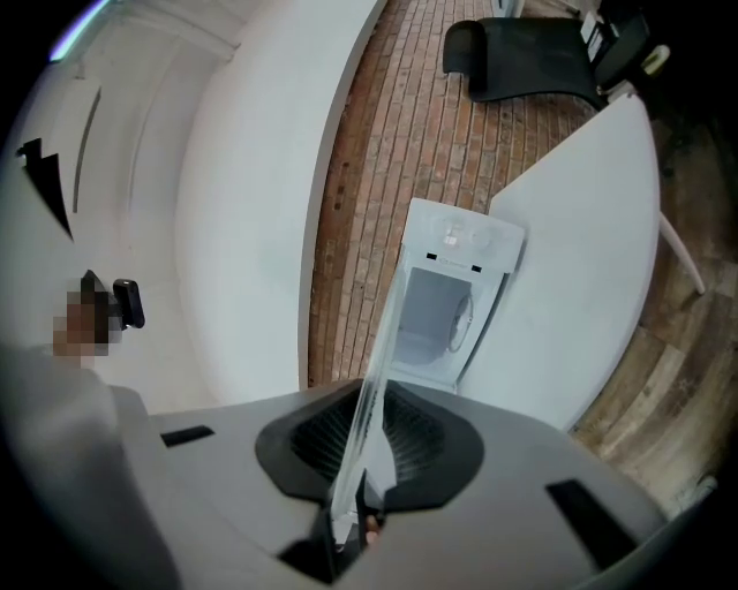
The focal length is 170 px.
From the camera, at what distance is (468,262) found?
13.56 inches

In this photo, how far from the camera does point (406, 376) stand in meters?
0.464

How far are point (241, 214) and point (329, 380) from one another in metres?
1.119

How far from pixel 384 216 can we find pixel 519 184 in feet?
1.640

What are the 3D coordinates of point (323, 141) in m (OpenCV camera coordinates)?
(-0.196, -0.623, 0.570)

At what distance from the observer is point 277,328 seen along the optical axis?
87.6 cm

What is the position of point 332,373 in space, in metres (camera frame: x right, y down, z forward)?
(-0.244, 0.515, 1.036)

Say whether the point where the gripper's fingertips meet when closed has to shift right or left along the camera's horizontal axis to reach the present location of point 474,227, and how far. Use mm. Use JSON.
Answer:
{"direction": "right", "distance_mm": 214}

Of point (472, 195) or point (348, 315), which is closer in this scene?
point (472, 195)

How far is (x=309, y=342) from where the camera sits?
1012mm

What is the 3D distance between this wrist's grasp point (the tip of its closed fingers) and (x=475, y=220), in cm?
35.1

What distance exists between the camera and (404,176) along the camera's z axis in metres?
0.635

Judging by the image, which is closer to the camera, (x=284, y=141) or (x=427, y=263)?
(x=427, y=263)

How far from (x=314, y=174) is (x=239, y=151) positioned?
58.0 cm

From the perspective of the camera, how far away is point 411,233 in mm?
352

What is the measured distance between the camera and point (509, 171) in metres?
0.514

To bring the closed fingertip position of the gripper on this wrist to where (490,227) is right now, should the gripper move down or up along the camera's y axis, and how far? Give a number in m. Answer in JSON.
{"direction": "up", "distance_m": 0.184}

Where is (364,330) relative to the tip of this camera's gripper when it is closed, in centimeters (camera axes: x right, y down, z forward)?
(-2.5, 13.7, 76.8)

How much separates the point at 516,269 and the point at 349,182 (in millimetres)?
711

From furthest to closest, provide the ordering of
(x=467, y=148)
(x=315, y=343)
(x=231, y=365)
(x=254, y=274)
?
(x=231, y=365) > (x=315, y=343) > (x=254, y=274) > (x=467, y=148)

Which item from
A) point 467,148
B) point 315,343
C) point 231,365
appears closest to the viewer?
point 467,148

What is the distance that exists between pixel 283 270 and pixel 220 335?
962 mm

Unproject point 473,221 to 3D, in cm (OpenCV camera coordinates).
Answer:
(20.3, -14.2, 30.5)

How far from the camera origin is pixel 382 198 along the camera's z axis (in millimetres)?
685

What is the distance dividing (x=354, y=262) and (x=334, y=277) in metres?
0.129

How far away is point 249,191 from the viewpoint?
27.76 inches

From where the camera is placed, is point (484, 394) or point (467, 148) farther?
point (467, 148)
